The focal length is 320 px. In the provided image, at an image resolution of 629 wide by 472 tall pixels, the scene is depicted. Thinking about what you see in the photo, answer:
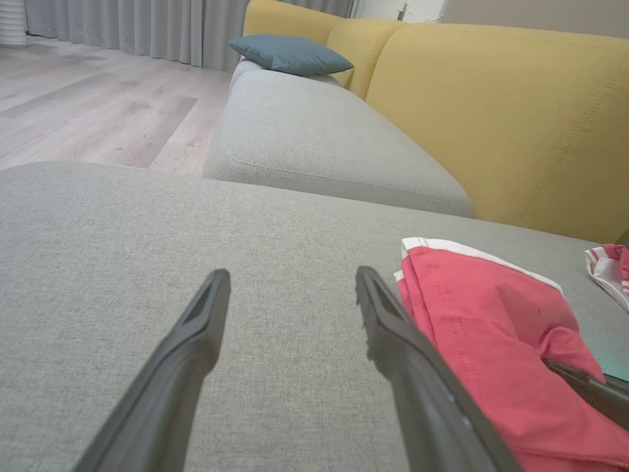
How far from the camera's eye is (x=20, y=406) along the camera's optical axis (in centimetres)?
14.0

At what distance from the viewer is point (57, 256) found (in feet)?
0.74

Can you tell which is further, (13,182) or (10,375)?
(13,182)

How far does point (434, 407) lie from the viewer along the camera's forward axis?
0.06 m

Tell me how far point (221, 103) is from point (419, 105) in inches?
62.21

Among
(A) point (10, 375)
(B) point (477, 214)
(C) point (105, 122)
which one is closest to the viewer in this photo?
(A) point (10, 375)

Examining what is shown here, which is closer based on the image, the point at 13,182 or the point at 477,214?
the point at 13,182

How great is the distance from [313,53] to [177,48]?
7.444ft

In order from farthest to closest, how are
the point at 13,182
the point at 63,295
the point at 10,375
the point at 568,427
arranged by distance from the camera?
the point at 13,182
the point at 63,295
the point at 568,427
the point at 10,375

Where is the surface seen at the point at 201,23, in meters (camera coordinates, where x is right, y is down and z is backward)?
(-1.086, -2.044, -3.049)

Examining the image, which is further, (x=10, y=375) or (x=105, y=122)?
(x=105, y=122)

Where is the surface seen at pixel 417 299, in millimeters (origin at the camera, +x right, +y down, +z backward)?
(70, 44, -221)

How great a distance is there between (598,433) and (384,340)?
0.609 ft

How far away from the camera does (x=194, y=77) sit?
2.70 metres

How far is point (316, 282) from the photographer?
0.865ft

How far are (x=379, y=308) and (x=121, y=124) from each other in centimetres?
174.3

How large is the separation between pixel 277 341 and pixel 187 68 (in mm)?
3418

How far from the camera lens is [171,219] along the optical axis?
0.30 meters

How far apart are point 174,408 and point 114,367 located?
0.14 m

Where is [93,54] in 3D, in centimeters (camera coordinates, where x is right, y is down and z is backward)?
(-194.1, -160.7, -268.1)

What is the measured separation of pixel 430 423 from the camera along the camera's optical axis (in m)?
0.06

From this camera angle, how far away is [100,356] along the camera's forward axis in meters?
0.17

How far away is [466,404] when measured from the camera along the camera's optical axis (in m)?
0.06
